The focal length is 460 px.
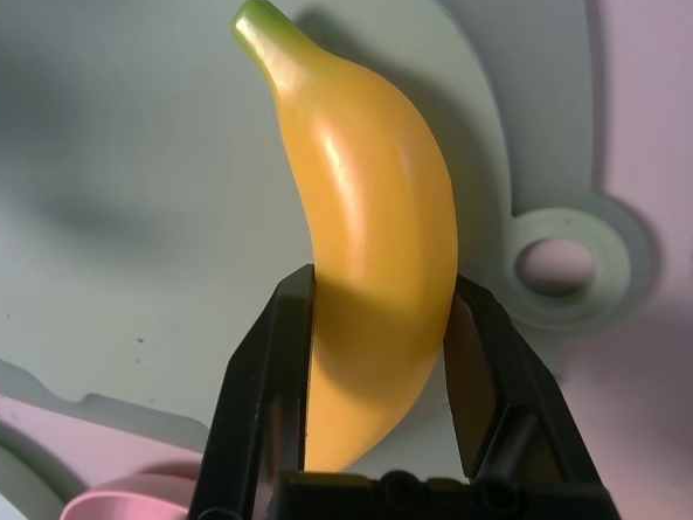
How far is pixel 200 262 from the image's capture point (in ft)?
0.53

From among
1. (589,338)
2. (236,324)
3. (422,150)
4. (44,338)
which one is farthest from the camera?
(44,338)

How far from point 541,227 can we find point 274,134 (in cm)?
7.6

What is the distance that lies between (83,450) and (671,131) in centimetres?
29.2

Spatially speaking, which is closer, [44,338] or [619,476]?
[619,476]

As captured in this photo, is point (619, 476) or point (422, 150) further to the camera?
point (619, 476)

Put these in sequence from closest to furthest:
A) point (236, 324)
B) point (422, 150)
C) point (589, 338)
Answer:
point (422, 150) → point (589, 338) → point (236, 324)

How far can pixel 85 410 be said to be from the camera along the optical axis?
229 millimetres

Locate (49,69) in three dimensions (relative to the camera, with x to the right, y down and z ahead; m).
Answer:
(-0.096, -0.062, 0.147)

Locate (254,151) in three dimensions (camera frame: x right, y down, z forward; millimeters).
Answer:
(-27, -32, 135)

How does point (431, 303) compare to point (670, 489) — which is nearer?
point (431, 303)

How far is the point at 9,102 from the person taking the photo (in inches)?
6.25

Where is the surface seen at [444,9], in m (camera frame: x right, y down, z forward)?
(0.022, -0.056, 0.103)

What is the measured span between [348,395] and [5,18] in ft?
0.52

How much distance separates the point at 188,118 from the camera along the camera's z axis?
13.8 cm

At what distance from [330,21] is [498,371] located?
9.0cm

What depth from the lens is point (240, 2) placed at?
0.12m

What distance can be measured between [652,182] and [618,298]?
0.03 meters

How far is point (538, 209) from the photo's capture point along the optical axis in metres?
0.12

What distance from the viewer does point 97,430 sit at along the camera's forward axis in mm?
233

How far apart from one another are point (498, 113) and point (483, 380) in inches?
2.40

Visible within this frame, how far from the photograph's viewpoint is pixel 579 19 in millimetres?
98

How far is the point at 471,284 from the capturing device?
0.12 m
